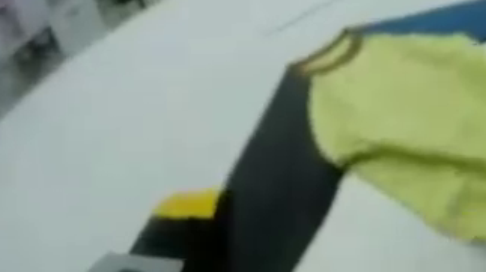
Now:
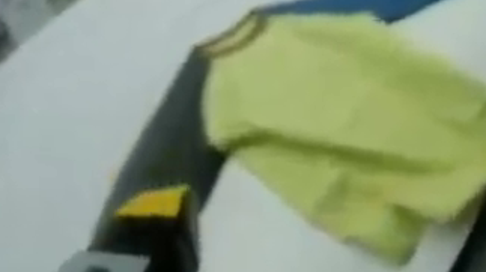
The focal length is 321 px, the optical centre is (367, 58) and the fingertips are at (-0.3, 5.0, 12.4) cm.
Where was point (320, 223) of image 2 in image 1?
[444, 227]
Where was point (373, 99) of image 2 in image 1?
[478, 114]
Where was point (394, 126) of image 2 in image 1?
out of view
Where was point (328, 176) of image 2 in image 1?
[452, 185]
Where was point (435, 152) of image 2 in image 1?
out of view
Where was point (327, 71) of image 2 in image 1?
[431, 88]
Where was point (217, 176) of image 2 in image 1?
[337, 189]
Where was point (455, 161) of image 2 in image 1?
out of view
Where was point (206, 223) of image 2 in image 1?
[329, 234]
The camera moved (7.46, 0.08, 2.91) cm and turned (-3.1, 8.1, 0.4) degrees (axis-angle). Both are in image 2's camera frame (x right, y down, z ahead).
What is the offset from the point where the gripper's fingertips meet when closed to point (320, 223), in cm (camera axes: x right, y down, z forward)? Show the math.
Same point in image 1: (444, 227)
Lens distortion: too large to triangulate
Depth ≈ 24.4 cm
Right of the camera ≈ -4.0 cm
Down from the camera ≈ 13.9 cm
Offset = (right, down, depth) − fingertips = (-4.0, 13.9, 24.4) − (-0.3, 5.0, 12.4) = (-3.7, 8.9, 12.0) cm
Between the fingers? no
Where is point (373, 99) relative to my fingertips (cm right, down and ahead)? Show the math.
Same point in image 1: (478, 114)
Lens distortion: too large to triangulate
Depth ≈ 34.4 cm
Right of the camera = (x − centre x) × depth / focal length = (373 − 367) × 34.4 / 321 = 0.6 cm
Down from the camera = (y − centre y) × depth / focal length = (99 − 58) × 34.4 / 321 = 4.4 cm
Offset = (right, down, depth) − fingertips = (0.6, 4.4, 34.4) − (-0.3, 5.0, 12.4) = (0.9, -0.6, 22.0) cm
Between the fingers? no
